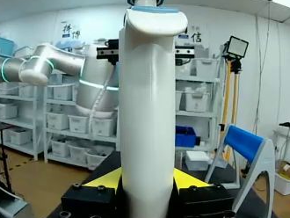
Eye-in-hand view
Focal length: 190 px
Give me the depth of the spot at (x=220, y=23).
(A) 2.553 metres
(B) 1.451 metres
A
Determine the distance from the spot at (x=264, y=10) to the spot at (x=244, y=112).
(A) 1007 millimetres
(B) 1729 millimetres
B
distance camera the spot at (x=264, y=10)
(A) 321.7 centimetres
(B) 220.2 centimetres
B
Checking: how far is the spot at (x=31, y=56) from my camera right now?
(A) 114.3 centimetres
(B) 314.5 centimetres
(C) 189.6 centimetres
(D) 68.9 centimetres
D
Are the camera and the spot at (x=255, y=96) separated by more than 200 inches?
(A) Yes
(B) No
B
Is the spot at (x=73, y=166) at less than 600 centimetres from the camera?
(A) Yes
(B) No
A
